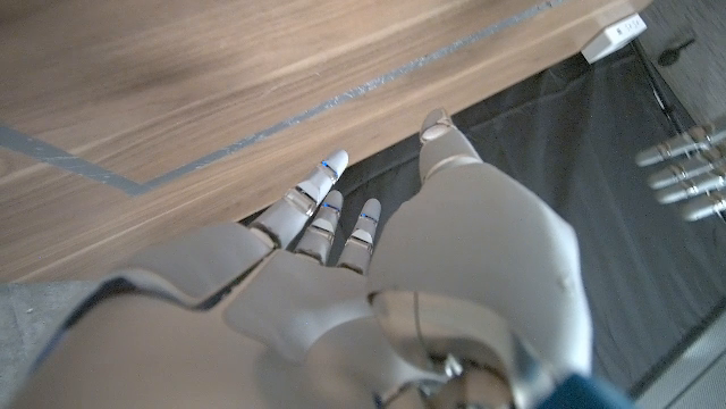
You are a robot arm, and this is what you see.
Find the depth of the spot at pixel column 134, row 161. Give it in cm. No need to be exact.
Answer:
27
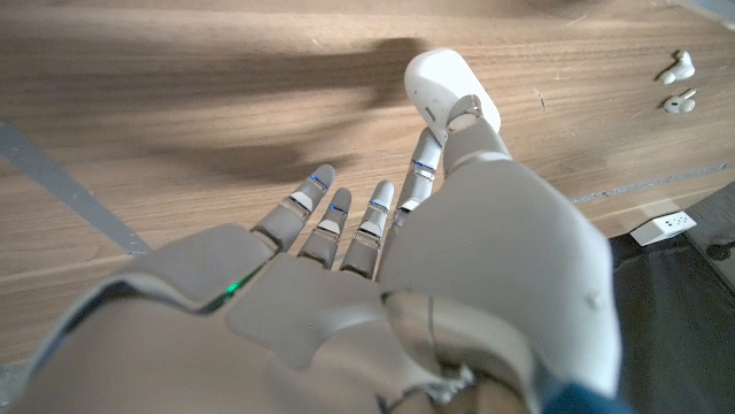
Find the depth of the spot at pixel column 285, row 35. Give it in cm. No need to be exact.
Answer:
14
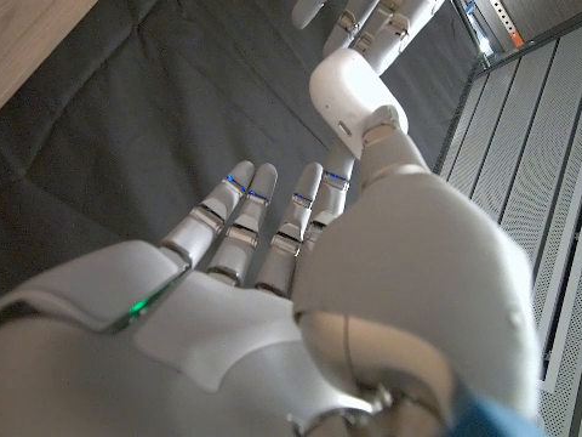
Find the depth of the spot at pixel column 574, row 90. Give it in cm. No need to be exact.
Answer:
139
